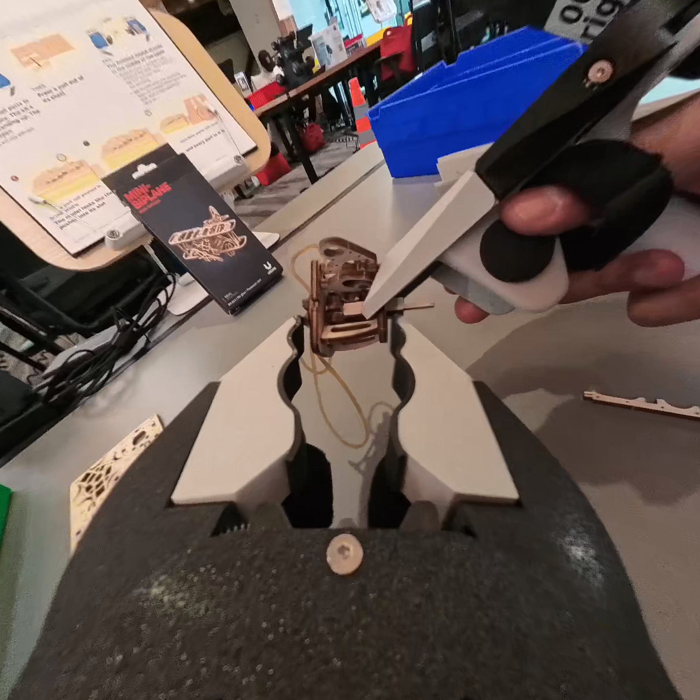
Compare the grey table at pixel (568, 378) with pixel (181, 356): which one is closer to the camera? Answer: grey table at pixel (568, 378)
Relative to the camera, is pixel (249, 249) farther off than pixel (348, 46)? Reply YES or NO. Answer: NO
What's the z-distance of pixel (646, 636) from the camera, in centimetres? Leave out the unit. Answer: 4.4
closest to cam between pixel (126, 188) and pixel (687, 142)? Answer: pixel (687, 142)
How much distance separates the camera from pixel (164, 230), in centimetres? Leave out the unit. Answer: 34.9
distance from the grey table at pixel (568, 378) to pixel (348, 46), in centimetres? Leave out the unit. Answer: 336.6
